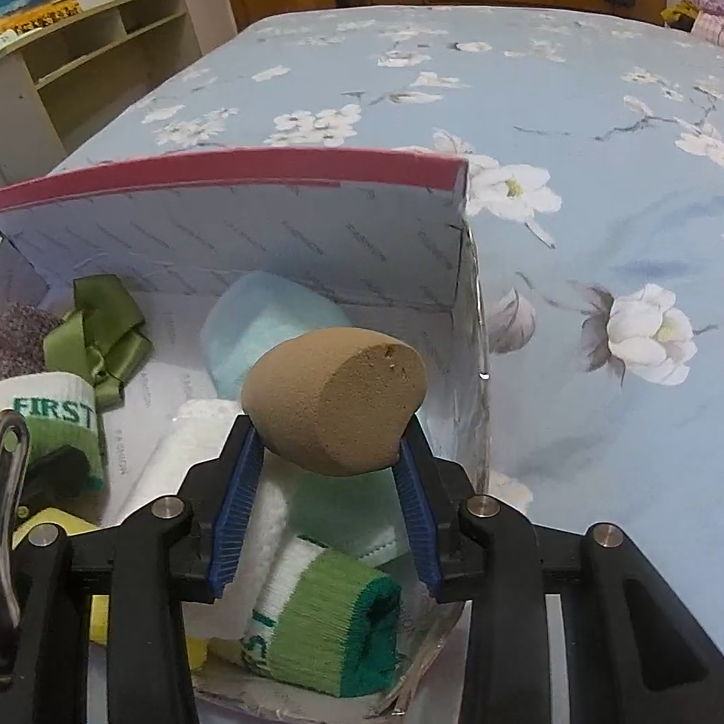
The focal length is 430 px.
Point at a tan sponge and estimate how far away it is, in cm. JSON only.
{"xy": [336, 406], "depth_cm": 9.7}
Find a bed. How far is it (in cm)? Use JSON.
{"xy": [640, 184], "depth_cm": 25.0}
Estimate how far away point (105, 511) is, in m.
0.156
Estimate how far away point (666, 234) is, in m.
0.204
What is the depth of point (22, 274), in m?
0.236
